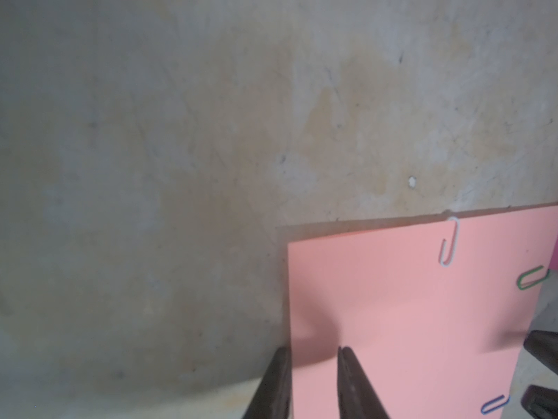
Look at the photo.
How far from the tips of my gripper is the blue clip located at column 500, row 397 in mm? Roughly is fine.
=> 149
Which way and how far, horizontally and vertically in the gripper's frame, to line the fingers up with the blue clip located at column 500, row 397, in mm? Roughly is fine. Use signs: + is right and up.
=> (126, -76)
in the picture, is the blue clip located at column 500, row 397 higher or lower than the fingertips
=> lower
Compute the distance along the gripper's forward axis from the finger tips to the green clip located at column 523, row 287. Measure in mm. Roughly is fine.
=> 36
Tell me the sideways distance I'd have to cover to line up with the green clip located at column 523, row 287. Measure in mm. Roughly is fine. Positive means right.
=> 117
